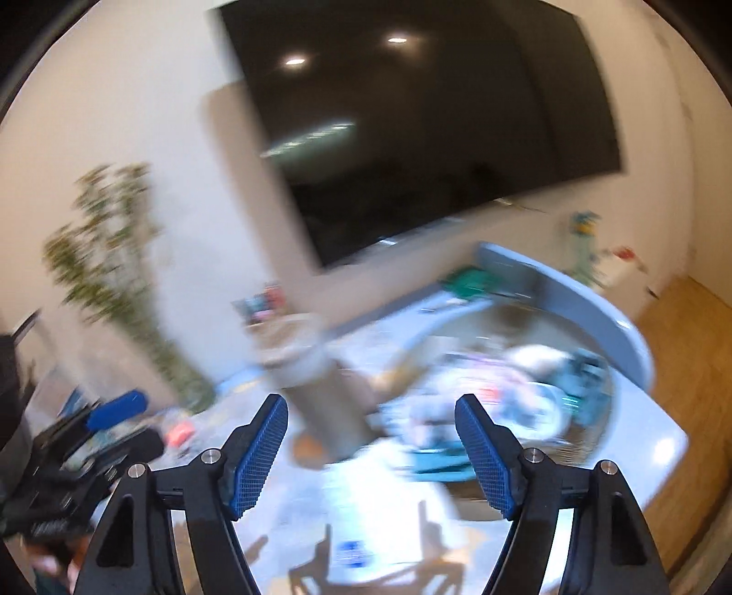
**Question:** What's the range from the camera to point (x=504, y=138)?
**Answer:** Approx. 0.400 m

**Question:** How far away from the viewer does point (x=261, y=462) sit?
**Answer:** Approx. 0.083 m

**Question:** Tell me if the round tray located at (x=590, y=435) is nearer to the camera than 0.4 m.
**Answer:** Yes

